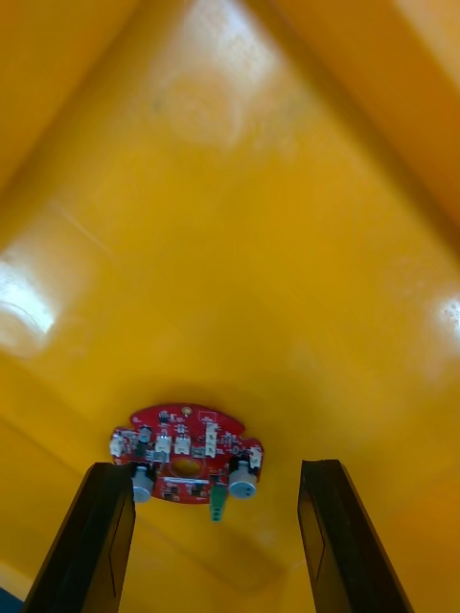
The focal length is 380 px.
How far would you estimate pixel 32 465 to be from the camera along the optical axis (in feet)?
0.736

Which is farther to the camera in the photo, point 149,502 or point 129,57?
point 149,502

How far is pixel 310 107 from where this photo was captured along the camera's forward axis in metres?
0.167

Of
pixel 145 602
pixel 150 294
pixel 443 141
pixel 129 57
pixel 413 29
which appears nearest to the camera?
pixel 413 29

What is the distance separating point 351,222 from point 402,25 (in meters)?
0.085

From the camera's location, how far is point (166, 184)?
18.1 centimetres

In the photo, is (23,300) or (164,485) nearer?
(23,300)

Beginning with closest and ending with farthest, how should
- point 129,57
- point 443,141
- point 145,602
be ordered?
point 443,141 → point 129,57 → point 145,602

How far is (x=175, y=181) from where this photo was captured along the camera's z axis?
0.593 ft

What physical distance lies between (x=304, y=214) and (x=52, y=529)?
22.2 centimetres

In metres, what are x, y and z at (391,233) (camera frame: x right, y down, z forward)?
(0.084, -0.032, 0.185)

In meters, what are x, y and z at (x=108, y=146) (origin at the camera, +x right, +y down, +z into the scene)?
(-0.053, -0.071, 0.177)

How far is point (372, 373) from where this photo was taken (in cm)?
21.1

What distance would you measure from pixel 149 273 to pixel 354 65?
0.130 m

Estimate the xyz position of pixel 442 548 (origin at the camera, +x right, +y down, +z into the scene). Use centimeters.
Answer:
(12.6, 14.3, 21.2)

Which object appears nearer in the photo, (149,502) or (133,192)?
(133,192)

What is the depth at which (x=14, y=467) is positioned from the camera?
0.711 feet

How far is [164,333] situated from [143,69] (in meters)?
0.128

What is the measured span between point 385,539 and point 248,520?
8.8 centimetres

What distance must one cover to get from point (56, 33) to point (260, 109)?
0.086 m

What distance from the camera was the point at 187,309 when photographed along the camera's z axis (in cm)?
20.3

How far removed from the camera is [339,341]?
20.6 cm

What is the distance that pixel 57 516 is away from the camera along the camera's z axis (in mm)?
218
